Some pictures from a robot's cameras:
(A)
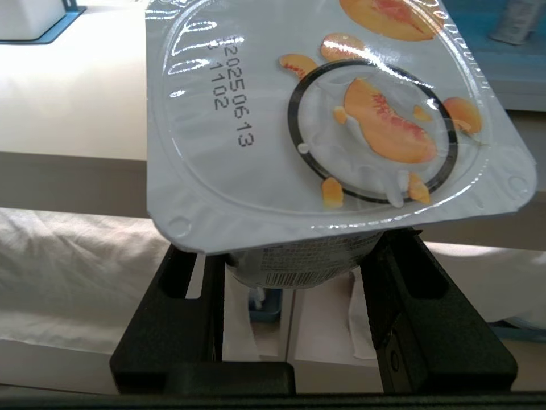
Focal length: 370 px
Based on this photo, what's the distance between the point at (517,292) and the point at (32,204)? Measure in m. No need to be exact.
0.79
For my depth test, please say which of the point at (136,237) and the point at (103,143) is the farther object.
point at (136,237)
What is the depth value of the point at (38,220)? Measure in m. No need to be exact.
0.74
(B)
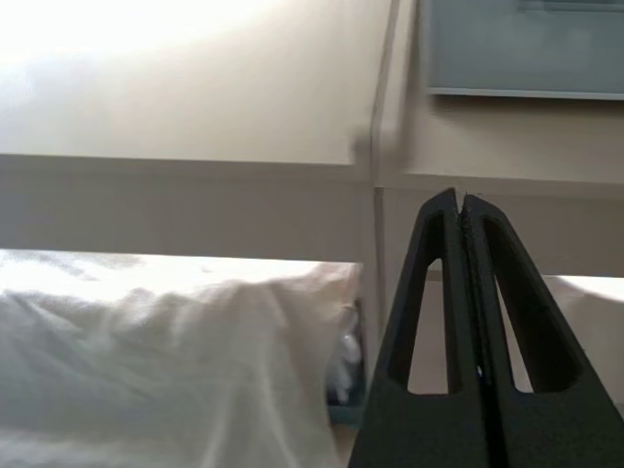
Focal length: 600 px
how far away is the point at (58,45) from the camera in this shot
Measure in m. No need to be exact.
0.58
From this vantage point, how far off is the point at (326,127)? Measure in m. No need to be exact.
0.44
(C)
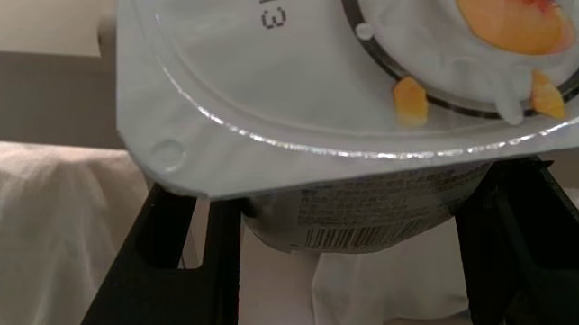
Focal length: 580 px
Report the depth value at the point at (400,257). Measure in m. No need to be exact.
0.70
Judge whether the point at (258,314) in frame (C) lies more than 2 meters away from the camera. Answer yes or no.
no
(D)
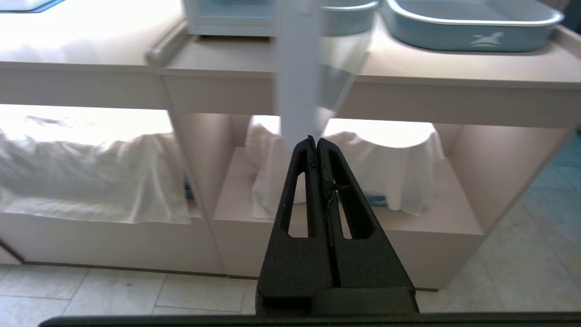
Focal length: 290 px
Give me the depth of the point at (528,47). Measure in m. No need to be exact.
0.60
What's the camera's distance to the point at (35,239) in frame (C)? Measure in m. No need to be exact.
0.73
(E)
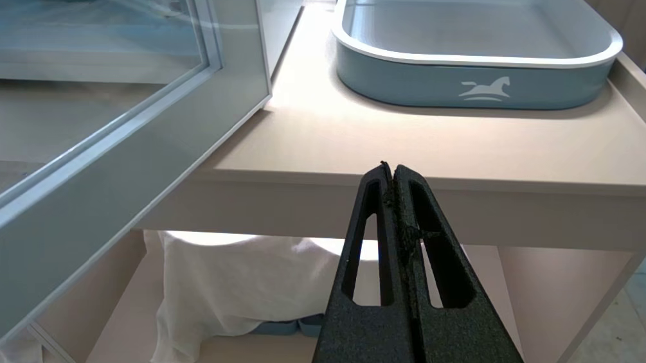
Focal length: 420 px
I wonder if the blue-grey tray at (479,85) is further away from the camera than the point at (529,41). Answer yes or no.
no
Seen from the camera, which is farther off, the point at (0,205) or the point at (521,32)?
point at (521,32)
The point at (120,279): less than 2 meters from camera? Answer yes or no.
yes
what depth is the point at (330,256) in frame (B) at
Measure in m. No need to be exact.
0.48
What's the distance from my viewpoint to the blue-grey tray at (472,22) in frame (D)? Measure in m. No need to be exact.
0.58
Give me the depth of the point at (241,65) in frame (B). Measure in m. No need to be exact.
0.52
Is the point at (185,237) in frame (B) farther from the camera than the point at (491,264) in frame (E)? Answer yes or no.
no
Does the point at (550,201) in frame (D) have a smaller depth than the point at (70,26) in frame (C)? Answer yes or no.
no
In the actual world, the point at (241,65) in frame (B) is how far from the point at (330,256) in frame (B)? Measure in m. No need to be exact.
0.18
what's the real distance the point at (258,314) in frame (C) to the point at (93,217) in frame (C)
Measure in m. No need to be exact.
0.26
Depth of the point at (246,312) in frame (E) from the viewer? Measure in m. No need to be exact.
0.75
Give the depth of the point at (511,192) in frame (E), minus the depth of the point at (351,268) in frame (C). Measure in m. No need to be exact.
-0.35
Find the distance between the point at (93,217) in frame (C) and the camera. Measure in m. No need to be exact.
0.70
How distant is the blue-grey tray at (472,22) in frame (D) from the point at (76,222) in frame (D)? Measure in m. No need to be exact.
1.22
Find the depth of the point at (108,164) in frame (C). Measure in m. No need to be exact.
0.68
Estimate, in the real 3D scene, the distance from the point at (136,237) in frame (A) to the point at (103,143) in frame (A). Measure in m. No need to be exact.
0.34
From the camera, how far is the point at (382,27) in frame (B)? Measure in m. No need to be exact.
0.51
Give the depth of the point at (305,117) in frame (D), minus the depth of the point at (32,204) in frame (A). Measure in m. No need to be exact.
-0.14
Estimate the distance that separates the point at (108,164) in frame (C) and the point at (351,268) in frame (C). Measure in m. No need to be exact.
0.32
